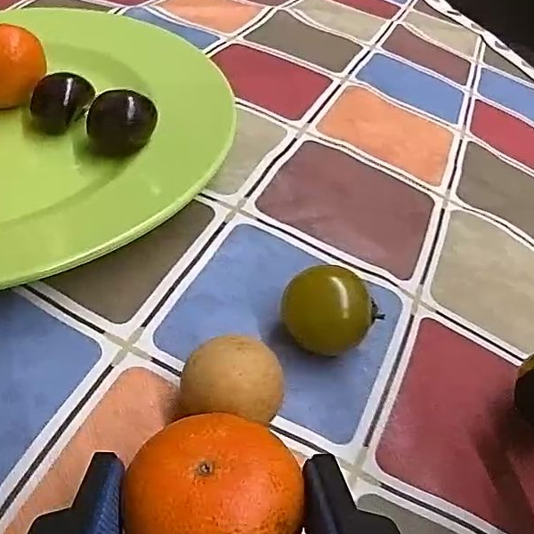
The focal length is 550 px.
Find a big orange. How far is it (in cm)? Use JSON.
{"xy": [211, 517], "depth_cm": 10.0}
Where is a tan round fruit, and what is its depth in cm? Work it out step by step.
Position in the image: (230, 372)
Endpoints: (182, 371), (283, 383)
Size in pixels = sqrt((283 - 182)^2 + (383 - 371)^2) = 102 px
Physical size: about 2.6 cm
Distance from the camera = focal length * physical size / size in pixels = 550 * 2.6 / 102 = 14.0 cm
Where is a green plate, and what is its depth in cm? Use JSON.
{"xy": [23, 207], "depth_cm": 18.9}
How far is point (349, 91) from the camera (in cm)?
28.6
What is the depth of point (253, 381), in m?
0.137
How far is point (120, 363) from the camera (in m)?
0.161
